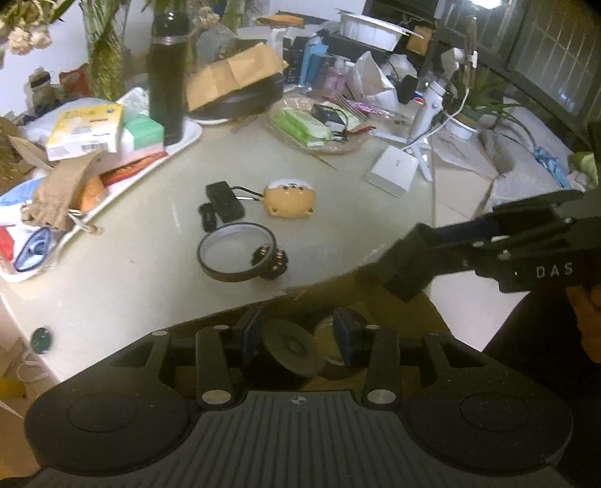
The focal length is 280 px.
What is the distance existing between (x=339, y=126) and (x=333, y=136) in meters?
0.027

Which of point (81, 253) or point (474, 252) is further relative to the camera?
point (81, 253)

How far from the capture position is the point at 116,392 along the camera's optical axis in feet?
0.175

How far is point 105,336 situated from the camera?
222mm

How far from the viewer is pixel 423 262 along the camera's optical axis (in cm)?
17.6

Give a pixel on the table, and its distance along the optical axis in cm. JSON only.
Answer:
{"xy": [132, 293], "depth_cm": 26.0}

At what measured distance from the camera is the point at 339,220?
40.1cm

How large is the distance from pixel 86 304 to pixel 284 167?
366 mm

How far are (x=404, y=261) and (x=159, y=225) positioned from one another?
0.291 metres

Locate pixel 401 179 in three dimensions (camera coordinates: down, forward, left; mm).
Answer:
(-129, 479, -191)

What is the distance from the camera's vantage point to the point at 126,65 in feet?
1.212

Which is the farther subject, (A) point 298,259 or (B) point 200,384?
(A) point 298,259

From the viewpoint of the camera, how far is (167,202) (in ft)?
1.165

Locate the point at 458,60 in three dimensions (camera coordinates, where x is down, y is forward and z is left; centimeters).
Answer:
(-39.3, 40.6, -33.3)

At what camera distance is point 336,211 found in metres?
0.413

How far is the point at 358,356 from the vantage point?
9.8cm

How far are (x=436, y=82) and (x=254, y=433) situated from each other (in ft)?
2.317

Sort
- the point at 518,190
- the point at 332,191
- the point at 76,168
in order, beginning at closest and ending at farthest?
the point at 76,168 → the point at 332,191 → the point at 518,190
